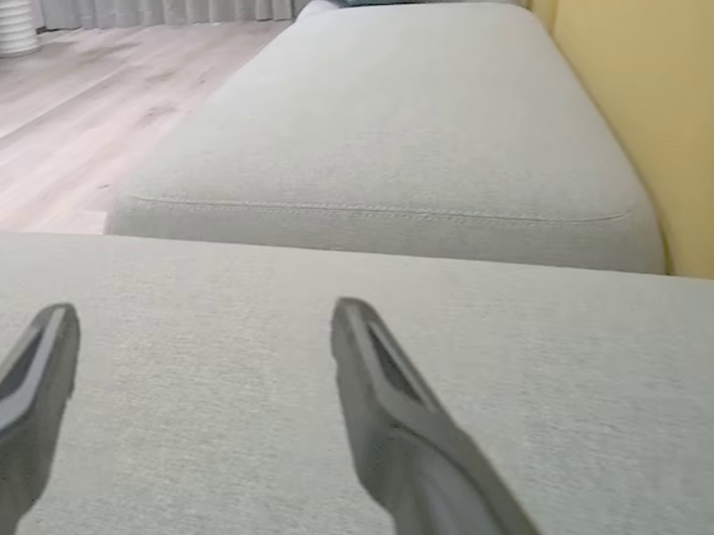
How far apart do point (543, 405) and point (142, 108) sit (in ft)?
6.96

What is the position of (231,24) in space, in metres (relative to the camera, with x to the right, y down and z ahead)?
(-0.716, -1.415, 3.588)

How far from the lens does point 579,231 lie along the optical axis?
62.4cm

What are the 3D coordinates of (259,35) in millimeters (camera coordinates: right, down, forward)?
(-501, -1217, 3258)

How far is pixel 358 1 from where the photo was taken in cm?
157.9

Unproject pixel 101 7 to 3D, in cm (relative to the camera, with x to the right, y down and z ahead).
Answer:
(-159.2, -167.2, 373.5)

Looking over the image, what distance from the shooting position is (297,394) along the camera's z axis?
12.43 inches

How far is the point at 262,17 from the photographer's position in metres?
3.70

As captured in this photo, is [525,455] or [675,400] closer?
[525,455]

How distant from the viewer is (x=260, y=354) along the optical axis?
0.34 meters

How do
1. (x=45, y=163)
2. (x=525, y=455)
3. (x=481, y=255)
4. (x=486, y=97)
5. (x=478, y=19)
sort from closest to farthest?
(x=525, y=455) < (x=481, y=255) < (x=486, y=97) < (x=478, y=19) < (x=45, y=163)

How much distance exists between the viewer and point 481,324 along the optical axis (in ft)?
1.26

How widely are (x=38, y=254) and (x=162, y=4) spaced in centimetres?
373.9

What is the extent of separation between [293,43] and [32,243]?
83.8cm

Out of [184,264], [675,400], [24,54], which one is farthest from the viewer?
[24,54]

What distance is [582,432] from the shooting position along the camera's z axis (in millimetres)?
306

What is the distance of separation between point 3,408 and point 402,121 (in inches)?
27.69

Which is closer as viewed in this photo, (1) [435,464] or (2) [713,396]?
(1) [435,464]

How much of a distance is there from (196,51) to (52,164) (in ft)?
4.95

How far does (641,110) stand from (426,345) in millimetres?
556

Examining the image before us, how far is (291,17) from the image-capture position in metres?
3.70

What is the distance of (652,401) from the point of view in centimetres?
32.8
